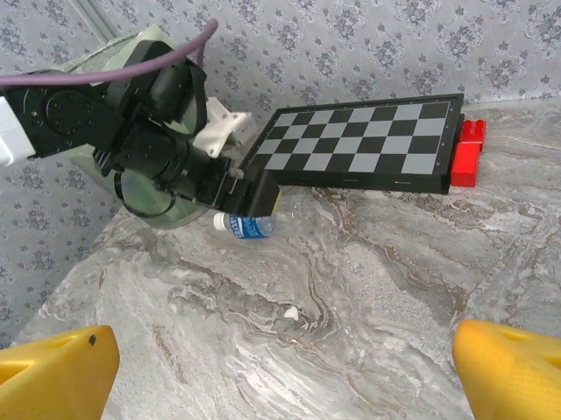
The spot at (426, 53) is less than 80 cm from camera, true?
yes
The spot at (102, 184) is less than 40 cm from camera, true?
no
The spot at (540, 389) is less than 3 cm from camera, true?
no
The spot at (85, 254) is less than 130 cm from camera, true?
yes
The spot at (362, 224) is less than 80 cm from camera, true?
yes
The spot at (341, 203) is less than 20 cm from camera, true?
no
